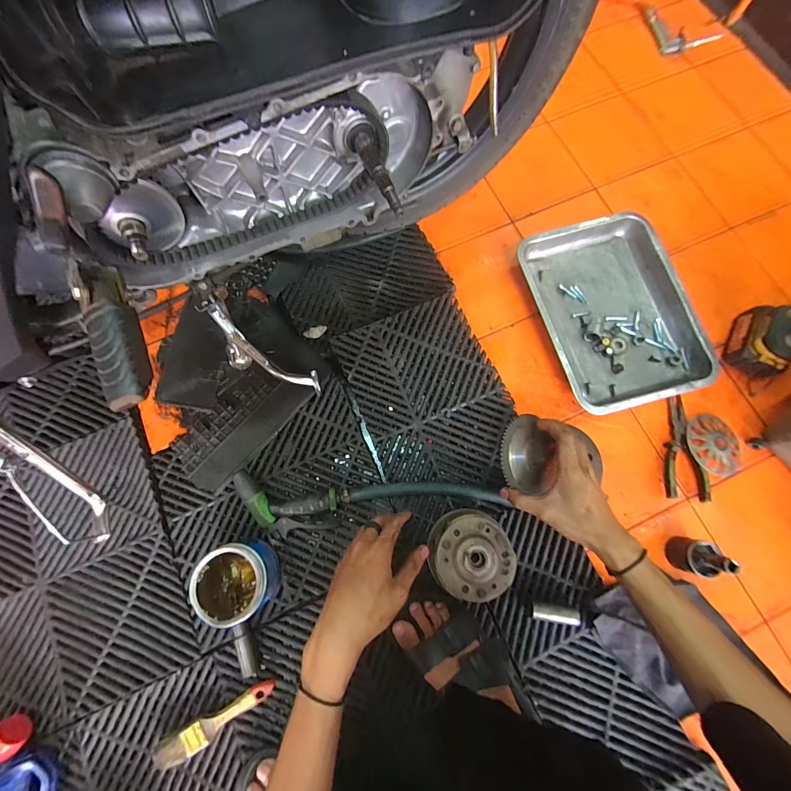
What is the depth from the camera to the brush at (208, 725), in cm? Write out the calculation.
Edges: (152, 760), (276, 685)
Actual size across the line of sight ≈ 20.8 cm
Size in pixels = √((276 − 152)² + (760 − 685)²) = 145 px
Focal length ≈ 340 px
Distance = focal length × actual size / size in pixels = 340 × 20.8 / 145 = 48.8 cm
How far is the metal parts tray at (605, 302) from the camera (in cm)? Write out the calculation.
Edges: (578, 223), (655, 401)
Actual size across the line of sight ≈ 35.8 cm
Size in pixels = √((655 − 578)² + (401 − 223)²) = 194 px
Distance = focal length × actual size / size in pixels = 340 × 35.8 / 194 = 62.7 cm
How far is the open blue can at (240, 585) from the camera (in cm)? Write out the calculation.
Edges: (188, 585), (281, 585)
Actual size across the line of sight ≈ 13.8 cm
Size in pixels = 281 − 188 = 93 px
Distance = focal length × actual size / size in pixels = 340 × 13.8 / 93 = 50.5 cm
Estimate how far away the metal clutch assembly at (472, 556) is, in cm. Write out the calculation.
Edges: (472, 509), (472, 603)
Actual size across the line of sight ≈ 14.3 cm
Size in pixels = 603 − 509 = 94 px
Distance = focal length × actual size / size in pixels = 340 × 14.3 / 94 = 51.7 cm
